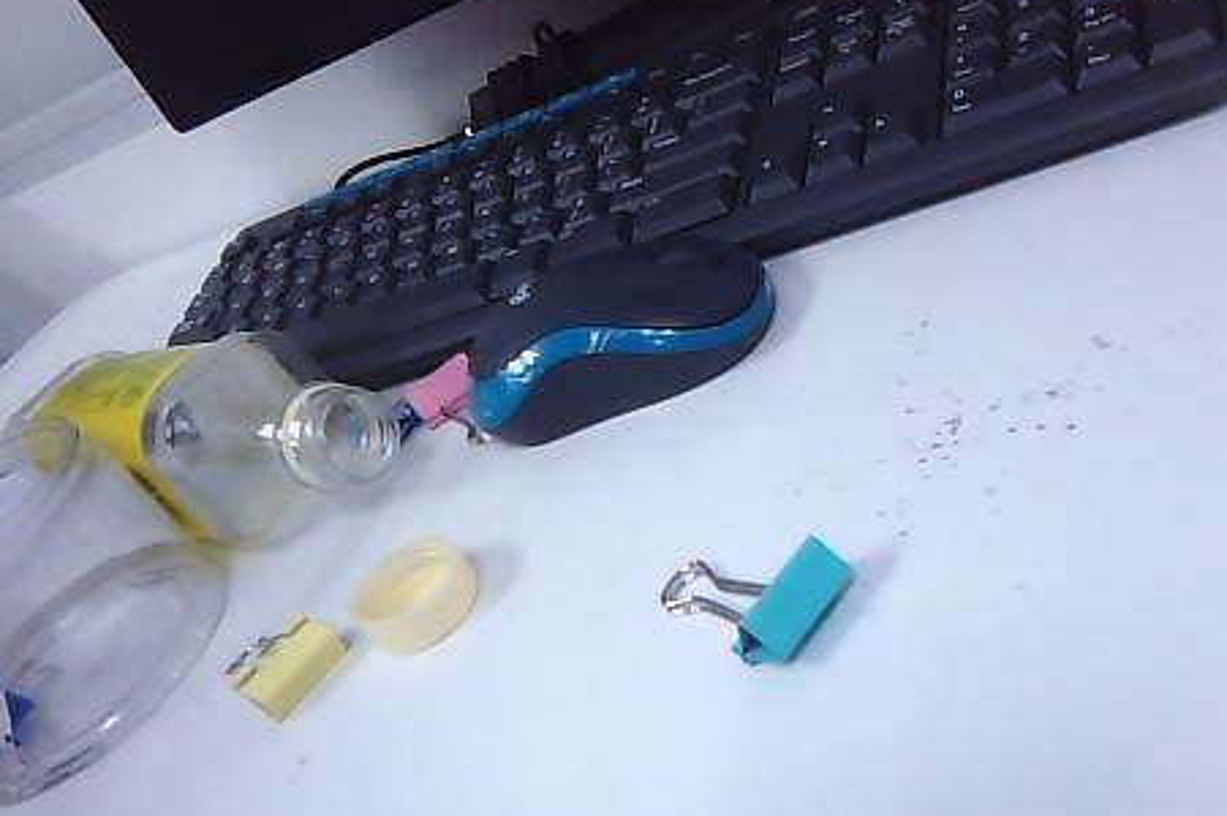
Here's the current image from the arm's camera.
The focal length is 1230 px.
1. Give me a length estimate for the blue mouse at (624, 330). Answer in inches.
roughly 3.5in
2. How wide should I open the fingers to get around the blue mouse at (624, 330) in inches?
roughly 1.9in
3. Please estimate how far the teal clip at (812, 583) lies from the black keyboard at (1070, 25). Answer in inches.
roughly 8.2in
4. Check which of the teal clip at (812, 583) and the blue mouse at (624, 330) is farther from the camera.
the blue mouse
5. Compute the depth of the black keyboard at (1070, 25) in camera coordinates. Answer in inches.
roughly 14.2in
